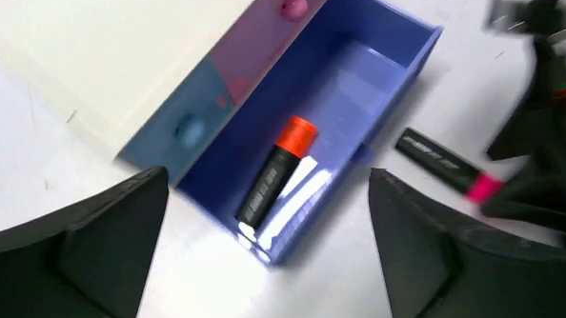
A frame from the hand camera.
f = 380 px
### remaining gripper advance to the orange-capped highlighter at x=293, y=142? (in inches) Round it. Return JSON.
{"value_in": 5}

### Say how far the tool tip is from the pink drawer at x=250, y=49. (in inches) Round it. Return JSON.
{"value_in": 5}

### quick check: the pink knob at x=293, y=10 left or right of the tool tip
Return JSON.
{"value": "right"}

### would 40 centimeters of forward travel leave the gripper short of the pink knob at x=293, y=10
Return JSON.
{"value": false}

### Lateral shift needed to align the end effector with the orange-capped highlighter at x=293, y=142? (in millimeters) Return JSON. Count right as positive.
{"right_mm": 17}

